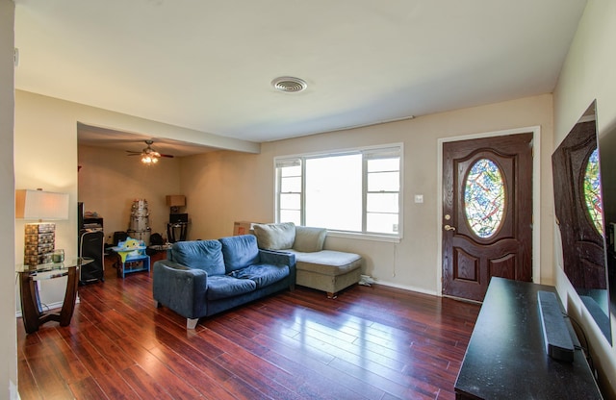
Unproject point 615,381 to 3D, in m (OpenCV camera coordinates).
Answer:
(1.28, 0.76, 1.17)

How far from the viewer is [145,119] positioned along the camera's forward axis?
4145 millimetres

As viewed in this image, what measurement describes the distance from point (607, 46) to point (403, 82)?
160 cm

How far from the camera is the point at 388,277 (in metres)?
4.22

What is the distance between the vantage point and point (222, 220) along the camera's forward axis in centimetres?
678

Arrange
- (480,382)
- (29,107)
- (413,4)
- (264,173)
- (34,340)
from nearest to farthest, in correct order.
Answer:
(480,382) < (413,4) < (34,340) < (29,107) < (264,173)

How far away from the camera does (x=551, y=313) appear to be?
172 cm

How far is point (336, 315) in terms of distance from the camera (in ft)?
10.5

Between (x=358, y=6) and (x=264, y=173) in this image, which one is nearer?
(x=358, y=6)

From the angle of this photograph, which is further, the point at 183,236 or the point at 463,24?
the point at 183,236

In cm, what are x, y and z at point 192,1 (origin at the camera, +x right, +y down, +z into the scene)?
(-68, -117, 165)

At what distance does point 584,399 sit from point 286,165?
16.1 feet

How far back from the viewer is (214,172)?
23.0 feet

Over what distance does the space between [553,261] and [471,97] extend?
6.53 feet

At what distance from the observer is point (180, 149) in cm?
670

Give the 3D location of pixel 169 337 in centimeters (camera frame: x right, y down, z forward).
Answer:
(-133, 132, 269)

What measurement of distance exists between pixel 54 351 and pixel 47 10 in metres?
2.65

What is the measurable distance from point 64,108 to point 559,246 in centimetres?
529

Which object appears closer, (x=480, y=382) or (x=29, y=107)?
(x=480, y=382)

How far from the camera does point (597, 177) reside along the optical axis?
1.12 m

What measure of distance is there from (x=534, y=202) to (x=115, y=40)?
4305 mm

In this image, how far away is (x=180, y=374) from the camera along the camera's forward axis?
212 centimetres

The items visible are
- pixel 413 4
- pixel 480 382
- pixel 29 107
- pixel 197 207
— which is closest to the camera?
pixel 480 382
